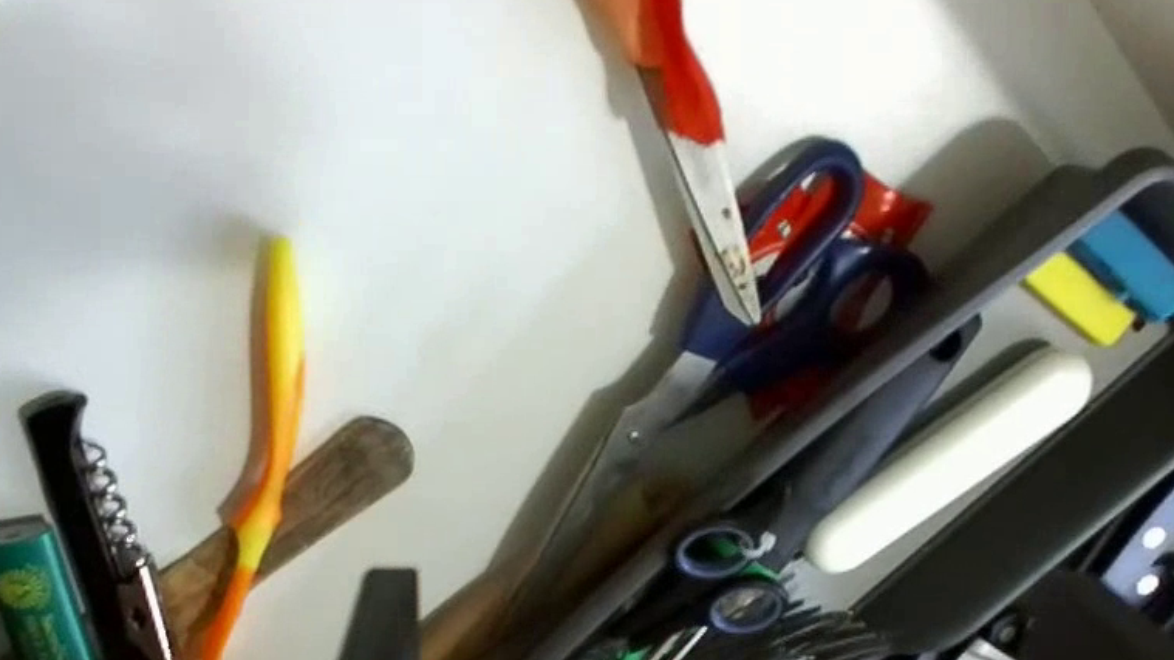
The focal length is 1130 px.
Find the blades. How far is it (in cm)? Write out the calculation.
Position in the image: (706, 207)
Edge pixels: (690, 139), (750, 328)
Size in the image = √((750 - 690)² + (328 - 139)²) = 198 px
Physical size ≈ 6.2 cm
Depth = focal length × physical size / size in the image = 1130 × 6.2 / 198 = 35.4 cm
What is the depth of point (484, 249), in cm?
36.1
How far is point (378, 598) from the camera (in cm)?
14.5
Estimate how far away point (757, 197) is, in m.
0.360
